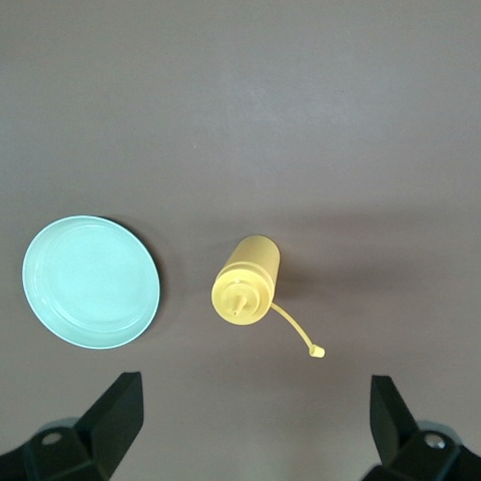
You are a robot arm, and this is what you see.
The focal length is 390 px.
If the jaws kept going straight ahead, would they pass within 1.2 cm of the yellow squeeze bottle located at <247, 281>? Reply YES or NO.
NO
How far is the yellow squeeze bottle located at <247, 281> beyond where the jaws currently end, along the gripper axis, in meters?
Depth-wise, along the approach, the yellow squeeze bottle located at <247, 281> lies in front of the fingers by 0.227 m.
